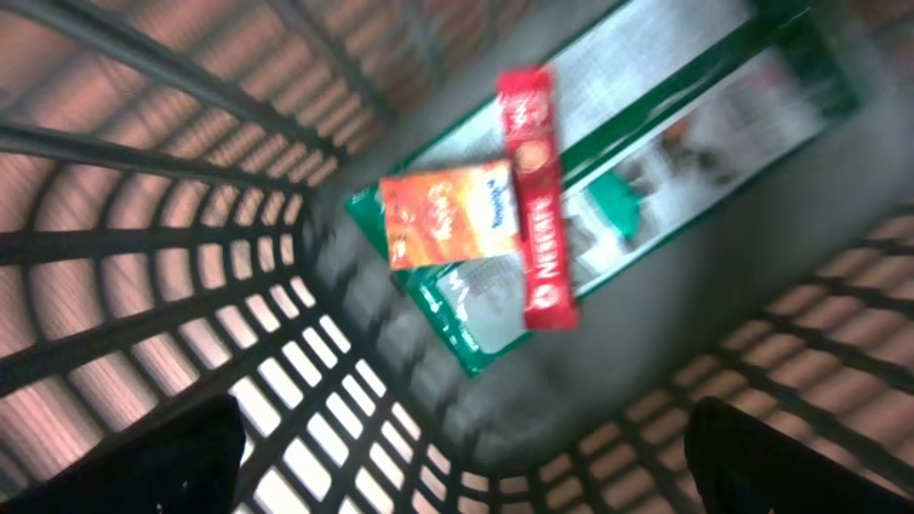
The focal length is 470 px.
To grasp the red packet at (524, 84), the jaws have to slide right.
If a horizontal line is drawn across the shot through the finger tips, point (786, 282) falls above it.
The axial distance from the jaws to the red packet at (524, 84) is 22.8 centimetres.
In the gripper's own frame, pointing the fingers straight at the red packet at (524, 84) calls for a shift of 3.9 centimetres right and 4.2 centimetres up.
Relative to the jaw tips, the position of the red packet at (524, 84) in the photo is higher.
